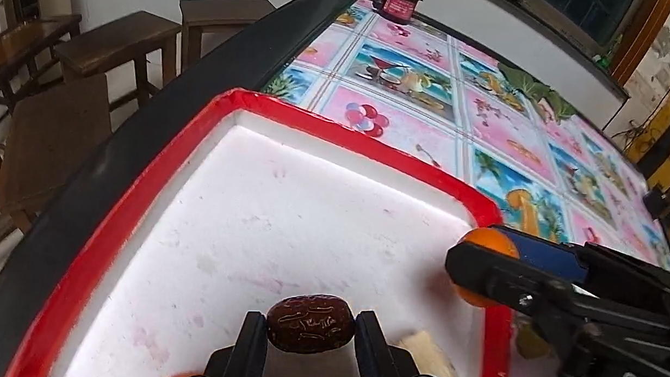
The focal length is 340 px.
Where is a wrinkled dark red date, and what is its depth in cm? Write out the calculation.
Location: (309, 325)
Endpoints: (308, 295), (312, 354)
Size in pixels = sqrt((312 - 308)^2 + (354 - 295)^2) = 59 px
Real size: about 2.2 cm
Depth = focal length * real size / size in pixels = 340 * 2.2 / 59 = 12.7 cm
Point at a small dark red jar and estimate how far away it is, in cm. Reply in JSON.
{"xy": [400, 1], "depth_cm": 43.9}
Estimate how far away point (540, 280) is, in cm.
9.5
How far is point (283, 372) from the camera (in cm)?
14.4
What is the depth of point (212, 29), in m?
0.97
